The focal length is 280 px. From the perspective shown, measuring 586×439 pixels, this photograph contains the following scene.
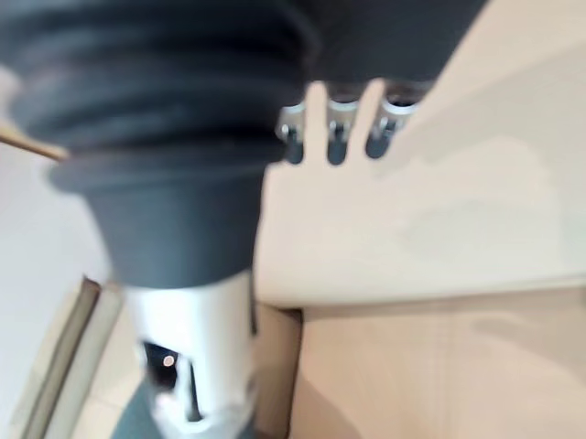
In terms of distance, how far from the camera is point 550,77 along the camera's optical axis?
0.339 feet

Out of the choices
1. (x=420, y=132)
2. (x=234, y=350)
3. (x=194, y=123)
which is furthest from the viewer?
(x=420, y=132)

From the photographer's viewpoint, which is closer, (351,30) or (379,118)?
(351,30)

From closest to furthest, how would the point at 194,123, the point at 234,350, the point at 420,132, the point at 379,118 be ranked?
the point at 194,123 → the point at 234,350 → the point at 379,118 → the point at 420,132

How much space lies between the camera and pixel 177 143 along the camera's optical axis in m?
0.05

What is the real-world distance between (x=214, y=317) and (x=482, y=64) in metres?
0.14

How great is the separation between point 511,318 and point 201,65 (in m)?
0.23

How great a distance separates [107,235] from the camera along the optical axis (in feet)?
0.22

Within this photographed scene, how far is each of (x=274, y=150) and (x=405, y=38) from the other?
0.04 m

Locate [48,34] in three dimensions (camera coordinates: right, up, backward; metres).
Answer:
(-0.039, 0.032, -0.044)

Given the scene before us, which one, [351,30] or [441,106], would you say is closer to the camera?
[351,30]

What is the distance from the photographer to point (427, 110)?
13.8 centimetres

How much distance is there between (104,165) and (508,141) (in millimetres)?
157

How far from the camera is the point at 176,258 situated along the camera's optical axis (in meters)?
0.07

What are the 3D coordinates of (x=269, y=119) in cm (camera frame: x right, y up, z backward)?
(-0.3, 2.4, -6.1)

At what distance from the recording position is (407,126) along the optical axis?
150 mm

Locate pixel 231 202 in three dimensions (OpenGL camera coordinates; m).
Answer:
(-0.012, 0.006, -0.063)

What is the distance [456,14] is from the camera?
61mm

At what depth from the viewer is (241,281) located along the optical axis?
0.07m

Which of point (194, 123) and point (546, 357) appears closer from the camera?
point (194, 123)

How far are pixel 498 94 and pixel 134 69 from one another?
140 millimetres

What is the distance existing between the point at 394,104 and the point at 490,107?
0.05 metres

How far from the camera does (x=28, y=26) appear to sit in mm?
43
